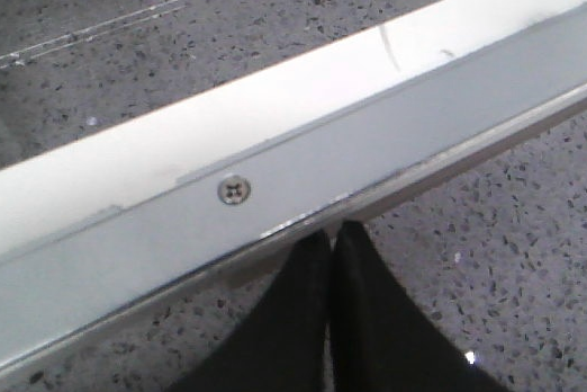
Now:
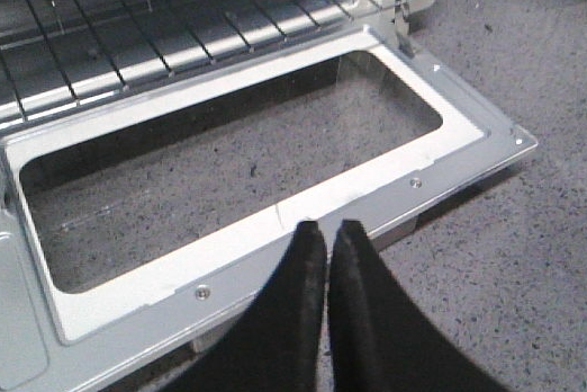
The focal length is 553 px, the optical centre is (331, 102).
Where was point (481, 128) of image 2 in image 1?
out of view
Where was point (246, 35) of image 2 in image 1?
out of view
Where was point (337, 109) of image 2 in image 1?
out of view
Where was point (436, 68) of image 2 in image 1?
out of view
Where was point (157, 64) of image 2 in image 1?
out of view
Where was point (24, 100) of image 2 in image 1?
out of view
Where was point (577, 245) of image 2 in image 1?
out of view
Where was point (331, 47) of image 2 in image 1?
out of view
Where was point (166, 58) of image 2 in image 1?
out of view
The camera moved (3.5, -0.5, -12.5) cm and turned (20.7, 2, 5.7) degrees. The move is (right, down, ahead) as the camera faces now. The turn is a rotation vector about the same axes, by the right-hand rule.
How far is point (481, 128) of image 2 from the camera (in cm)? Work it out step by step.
Match in image 1: out of view, so can't triangulate
Depth by eye ~ 32.1 cm
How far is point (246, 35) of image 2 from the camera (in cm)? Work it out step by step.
Match in image 1: out of view, so can't triangulate
Depth by eye ~ 36.9 cm
